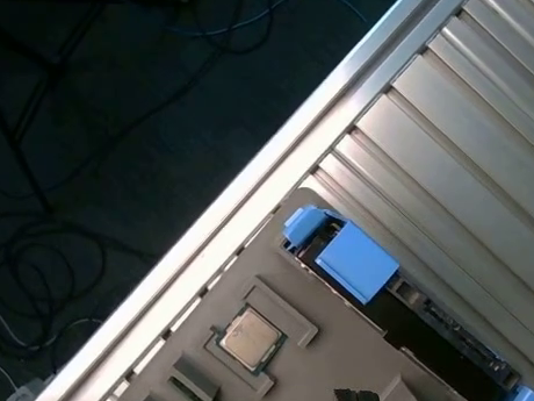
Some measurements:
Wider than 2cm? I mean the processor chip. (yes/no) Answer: yes
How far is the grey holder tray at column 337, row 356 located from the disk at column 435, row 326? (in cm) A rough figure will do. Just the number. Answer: 16
